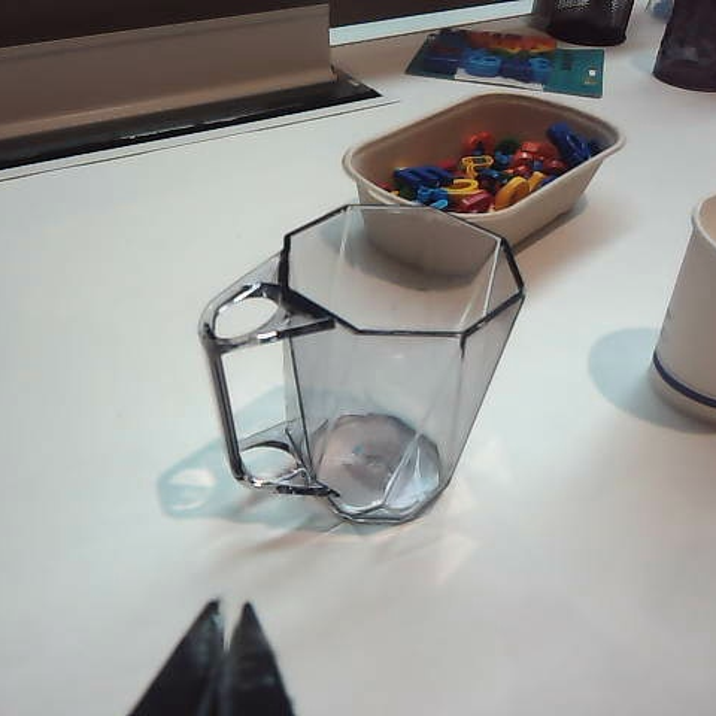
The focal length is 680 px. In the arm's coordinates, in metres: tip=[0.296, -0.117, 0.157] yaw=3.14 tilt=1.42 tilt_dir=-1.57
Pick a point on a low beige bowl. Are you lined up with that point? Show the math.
Low beige bowl: pixel (484, 172)
Going straight down, the gripper lands: below the picture
Offset right in the picture ≈ 0.125 m
Offset up in the picture ≈ 0.373 m
Picture right, in the arm's axes = (cos(yaw), sin(yaw)) = (cos(3.14), sin(3.14)) = (-1.000, 0.002)
Picture up, in the arm's axes = (-sin(yaw), cos(yaw)) = (-0.002, -1.000)
Move = offset right · picture right + offset up · picture up = 0.125 · (-1.000, 0.002) + 0.373 · (-0.002, -1.000) = (-0.126, -0.373) m
New position = tip + move = (0.296, -0.117) + (-0.126, -0.373) = (0.170, -0.490) m
Distance to move = √((-0.126)² + (-0.373)²) = 0.394 m
Lined up (within 0.02 m)? 0.394 ≥ 0.02, so no
